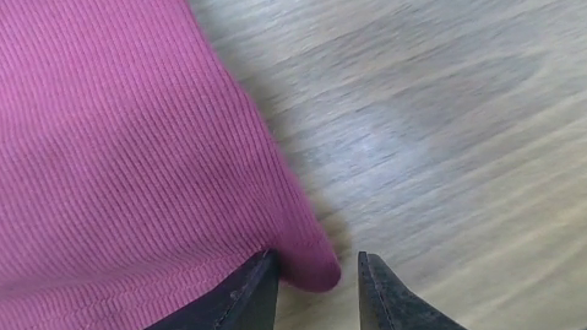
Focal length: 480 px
> How far forward is the ribbed cloth at pixel (115, 176), measured from the fingertips along where the gripper points in millimeters?
10 mm forward.
> how much left or right till im lined up with the ribbed cloth at pixel (115, 176)
Measure in millimeters.
55 mm to the left, roughly.
